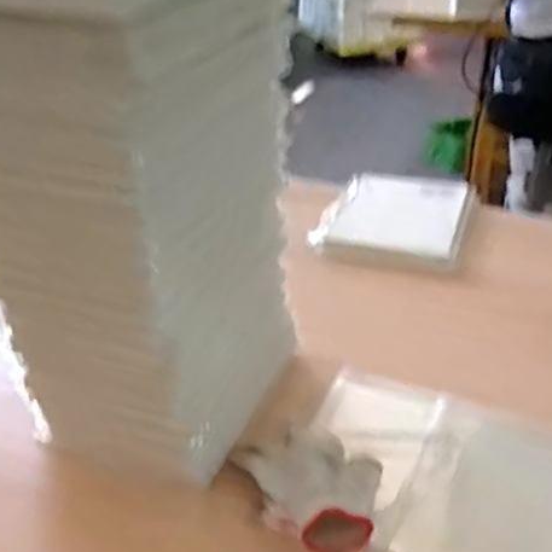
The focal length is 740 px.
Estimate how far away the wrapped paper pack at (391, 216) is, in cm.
123.6
